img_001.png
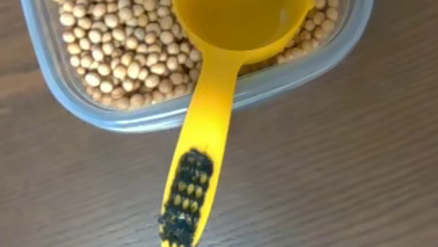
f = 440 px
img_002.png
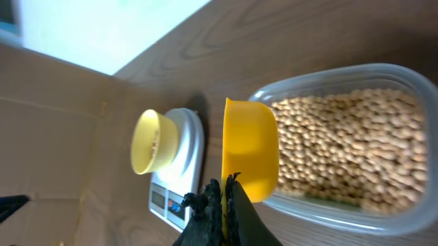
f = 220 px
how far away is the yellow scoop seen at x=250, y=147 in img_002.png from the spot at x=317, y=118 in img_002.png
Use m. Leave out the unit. 0.117
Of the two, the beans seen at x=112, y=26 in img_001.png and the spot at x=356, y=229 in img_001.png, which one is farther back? spot at x=356, y=229 in img_001.png
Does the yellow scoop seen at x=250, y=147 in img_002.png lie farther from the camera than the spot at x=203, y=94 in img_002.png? nope
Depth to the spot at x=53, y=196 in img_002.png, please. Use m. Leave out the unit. 0.946
